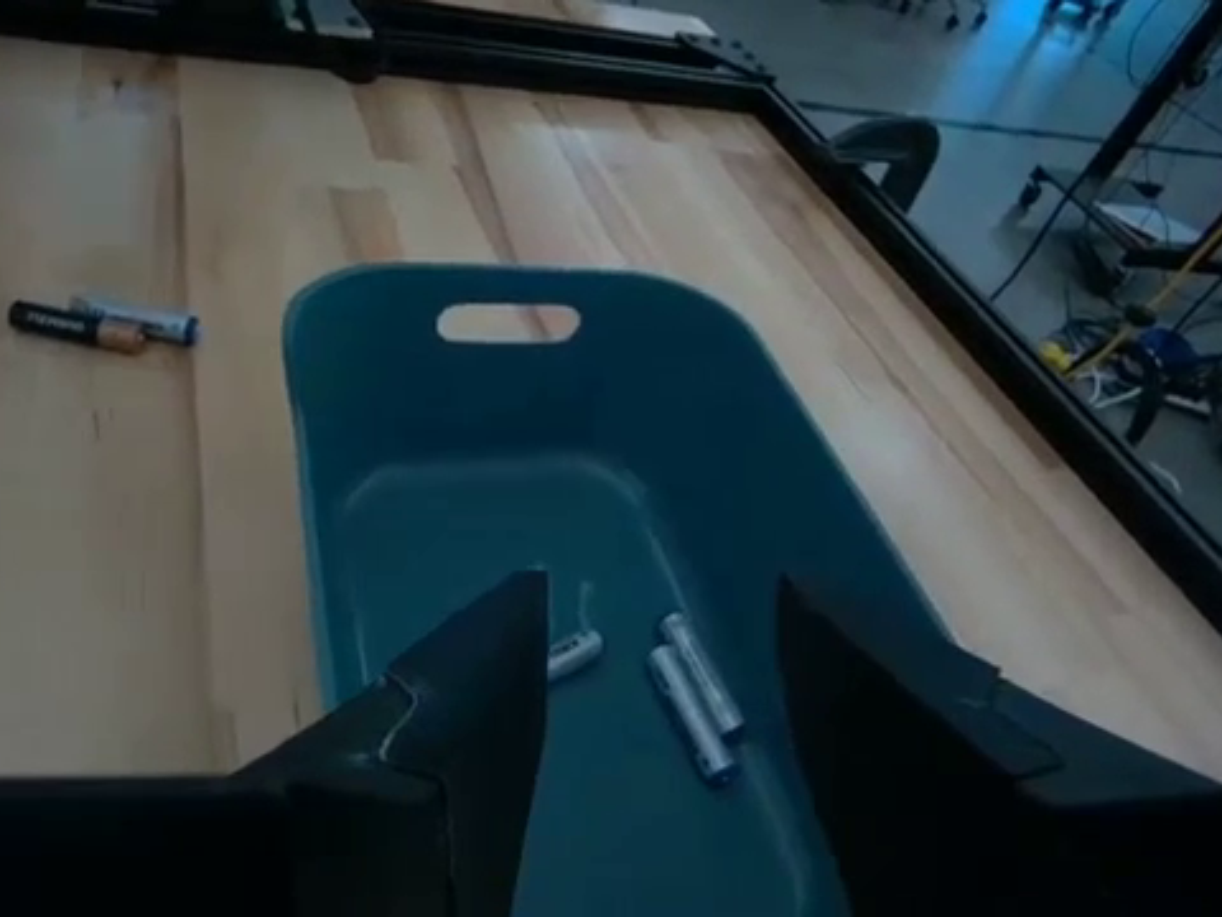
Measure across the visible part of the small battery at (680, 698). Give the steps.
Physical size ≈ 4.4 cm
Edges: (654, 648), (725, 784)
Size in pixels = √((725 − 654)² + (784 − 648)²) = 153 px
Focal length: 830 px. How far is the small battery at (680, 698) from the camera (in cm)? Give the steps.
Depth = focal length × physical size ÷ size in pixels = 830 × 4.4 ÷ 153 = 23.9 cm
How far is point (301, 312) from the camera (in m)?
0.221
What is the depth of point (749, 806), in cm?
23.7
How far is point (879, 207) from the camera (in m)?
0.508
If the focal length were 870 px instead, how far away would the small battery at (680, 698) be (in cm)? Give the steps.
Depth = focal length × physical size ÷ size in pixels = 870 × 4.4 ÷ 153 = 25.0 cm
